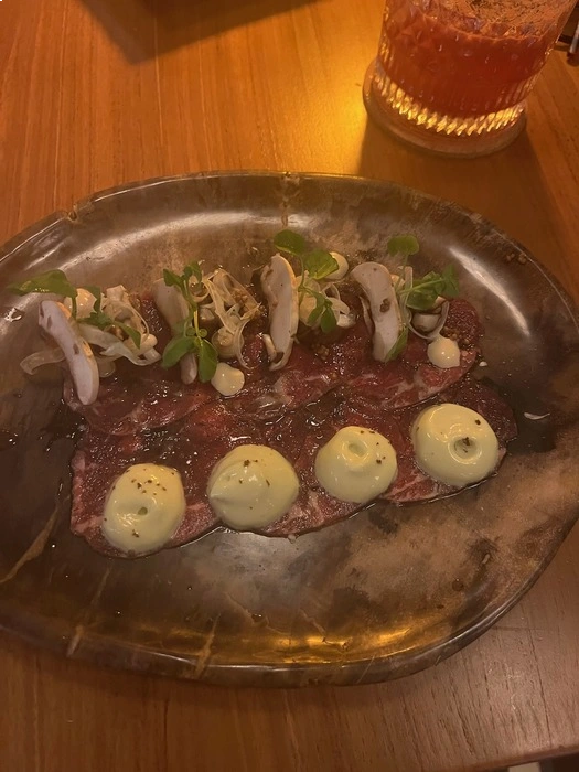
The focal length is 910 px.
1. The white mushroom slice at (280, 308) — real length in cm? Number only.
4.6
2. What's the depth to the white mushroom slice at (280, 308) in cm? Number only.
37.8
